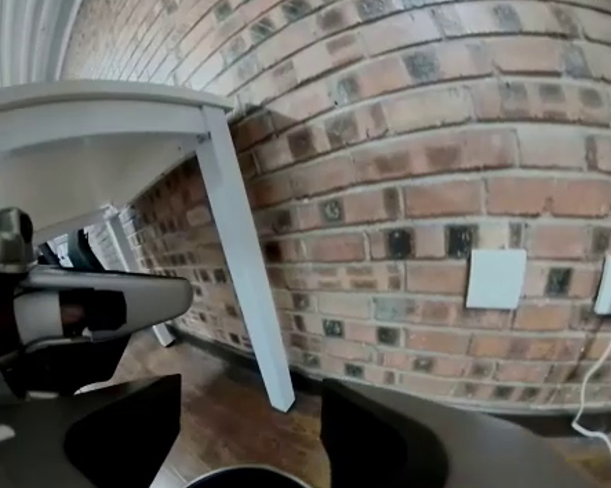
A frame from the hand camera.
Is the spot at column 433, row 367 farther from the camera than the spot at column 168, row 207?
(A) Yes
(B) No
B
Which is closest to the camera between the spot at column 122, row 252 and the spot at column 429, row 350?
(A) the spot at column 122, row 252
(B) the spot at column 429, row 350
B
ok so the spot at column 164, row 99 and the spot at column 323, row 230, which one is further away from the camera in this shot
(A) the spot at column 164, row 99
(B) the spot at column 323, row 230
B
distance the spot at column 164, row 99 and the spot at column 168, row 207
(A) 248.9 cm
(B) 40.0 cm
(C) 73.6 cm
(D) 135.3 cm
B
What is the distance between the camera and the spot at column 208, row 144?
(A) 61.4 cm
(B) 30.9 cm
B
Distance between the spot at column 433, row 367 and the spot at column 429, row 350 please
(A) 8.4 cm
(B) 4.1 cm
B
